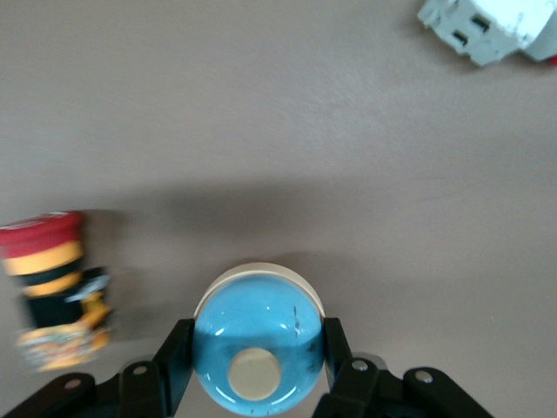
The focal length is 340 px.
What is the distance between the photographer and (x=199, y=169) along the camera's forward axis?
0.18 metres

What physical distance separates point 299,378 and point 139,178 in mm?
129

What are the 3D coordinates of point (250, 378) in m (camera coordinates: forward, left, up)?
(0.123, 0.011, -0.062)

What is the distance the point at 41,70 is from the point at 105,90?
0.04 m

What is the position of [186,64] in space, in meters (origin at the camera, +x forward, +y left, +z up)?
(0.173, 0.048, 0.075)

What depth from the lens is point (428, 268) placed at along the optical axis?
0.19 metres

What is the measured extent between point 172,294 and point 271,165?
93 millimetres

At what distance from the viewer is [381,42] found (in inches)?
6.64

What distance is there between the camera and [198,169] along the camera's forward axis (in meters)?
0.18

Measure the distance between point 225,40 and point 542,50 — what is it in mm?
152

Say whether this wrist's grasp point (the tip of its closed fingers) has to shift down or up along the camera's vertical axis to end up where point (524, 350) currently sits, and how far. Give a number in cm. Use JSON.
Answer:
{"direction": "down", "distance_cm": 2.2}

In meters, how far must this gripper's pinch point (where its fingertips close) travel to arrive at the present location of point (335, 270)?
0.06

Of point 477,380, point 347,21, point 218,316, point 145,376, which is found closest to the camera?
point 145,376

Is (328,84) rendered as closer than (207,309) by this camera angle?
No

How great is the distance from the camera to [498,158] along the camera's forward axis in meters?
0.18

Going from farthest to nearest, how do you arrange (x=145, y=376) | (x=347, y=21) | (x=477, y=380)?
(x=477, y=380) > (x=347, y=21) > (x=145, y=376)

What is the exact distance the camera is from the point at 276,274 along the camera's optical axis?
150 mm

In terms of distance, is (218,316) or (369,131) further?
(369,131)

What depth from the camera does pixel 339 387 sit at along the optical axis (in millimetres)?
100

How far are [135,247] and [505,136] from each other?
209 millimetres

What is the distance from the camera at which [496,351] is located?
0.20m

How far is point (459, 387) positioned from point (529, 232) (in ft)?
0.41

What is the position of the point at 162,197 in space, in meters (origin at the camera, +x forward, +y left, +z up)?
(0.184, 0.065, 0.007)

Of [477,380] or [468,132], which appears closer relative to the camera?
[468,132]

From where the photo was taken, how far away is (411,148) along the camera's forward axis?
0.18m

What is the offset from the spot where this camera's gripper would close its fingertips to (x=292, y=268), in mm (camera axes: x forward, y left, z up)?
(25, -18, 27)

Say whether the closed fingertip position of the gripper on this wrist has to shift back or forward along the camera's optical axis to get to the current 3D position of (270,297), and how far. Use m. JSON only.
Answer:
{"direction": "back", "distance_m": 0.029}
